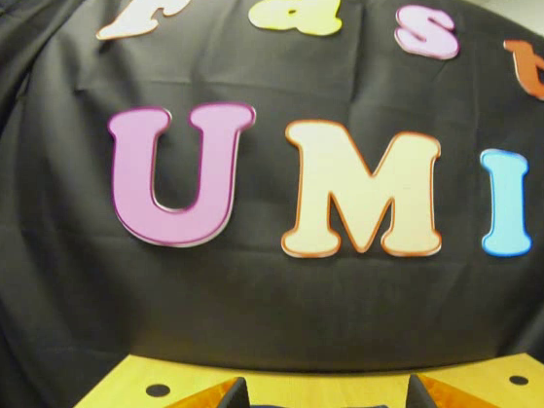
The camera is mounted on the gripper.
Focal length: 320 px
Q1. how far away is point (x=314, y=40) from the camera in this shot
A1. Approx. 48.7 cm

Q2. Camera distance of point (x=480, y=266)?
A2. Approx. 49.0 cm

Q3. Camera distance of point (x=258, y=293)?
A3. Approx. 53.8 cm

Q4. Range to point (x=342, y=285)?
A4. Approx. 52.1 cm

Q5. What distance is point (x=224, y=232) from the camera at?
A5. Approx. 52.9 cm

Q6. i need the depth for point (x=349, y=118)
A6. Approx. 49.5 cm

